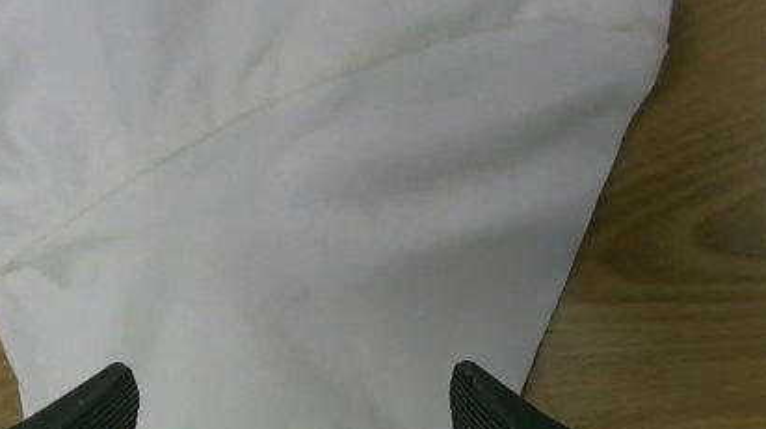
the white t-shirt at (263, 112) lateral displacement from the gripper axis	left: 8 mm
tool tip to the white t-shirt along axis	79 mm
